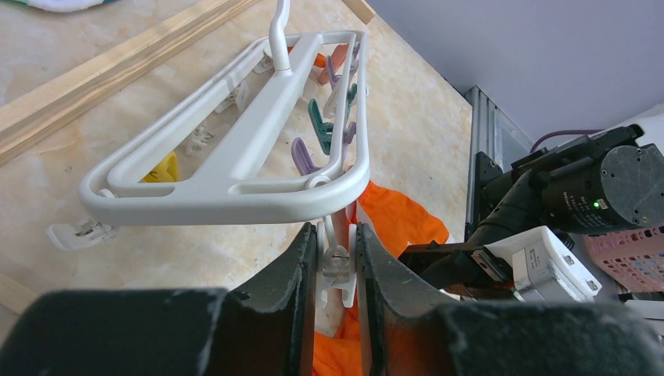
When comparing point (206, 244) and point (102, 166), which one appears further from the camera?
point (206, 244)

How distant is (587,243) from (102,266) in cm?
88.5

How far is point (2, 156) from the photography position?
22.4 cm

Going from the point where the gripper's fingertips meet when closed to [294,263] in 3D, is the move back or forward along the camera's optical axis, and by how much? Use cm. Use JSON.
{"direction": "back", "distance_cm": 5.2}

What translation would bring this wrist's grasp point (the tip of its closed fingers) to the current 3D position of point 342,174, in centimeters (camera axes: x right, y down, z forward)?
(0.2, -2.5, 0.1)

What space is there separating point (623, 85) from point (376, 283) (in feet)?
2.888

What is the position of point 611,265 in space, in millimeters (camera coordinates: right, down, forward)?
(593, 167, 725)

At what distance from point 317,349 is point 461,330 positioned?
0.902 ft

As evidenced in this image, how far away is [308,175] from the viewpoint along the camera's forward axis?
14.5cm

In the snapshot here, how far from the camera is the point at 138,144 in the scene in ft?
0.611

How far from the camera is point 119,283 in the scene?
242mm

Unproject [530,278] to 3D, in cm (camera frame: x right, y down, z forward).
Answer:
(11.1, 5.2, 19.3)

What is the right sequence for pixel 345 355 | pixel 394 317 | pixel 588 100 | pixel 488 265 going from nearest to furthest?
pixel 394 317 < pixel 488 265 < pixel 345 355 < pixel 588 100

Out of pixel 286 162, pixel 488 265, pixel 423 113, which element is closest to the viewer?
pixel 488 265

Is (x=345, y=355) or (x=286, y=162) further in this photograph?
(x=286, y=162)

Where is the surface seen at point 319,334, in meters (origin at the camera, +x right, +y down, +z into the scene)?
(-0.016, 0.128, 0.295)

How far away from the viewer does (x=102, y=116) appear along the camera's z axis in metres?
0.281

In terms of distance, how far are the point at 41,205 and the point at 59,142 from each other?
5.2 cm

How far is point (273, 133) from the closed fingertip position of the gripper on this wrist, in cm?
7.9

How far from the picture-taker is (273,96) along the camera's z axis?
0.747 feet

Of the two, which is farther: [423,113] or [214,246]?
[423,113]

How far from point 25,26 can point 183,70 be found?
12.0cm

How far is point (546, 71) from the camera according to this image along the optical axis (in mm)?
717

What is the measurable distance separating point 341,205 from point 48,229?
0.218 m

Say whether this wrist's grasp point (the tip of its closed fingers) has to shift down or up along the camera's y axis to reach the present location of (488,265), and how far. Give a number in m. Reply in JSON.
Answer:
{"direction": "down", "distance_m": 0.035}

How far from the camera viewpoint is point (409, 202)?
17.16 inches

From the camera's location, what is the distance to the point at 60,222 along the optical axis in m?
0.236
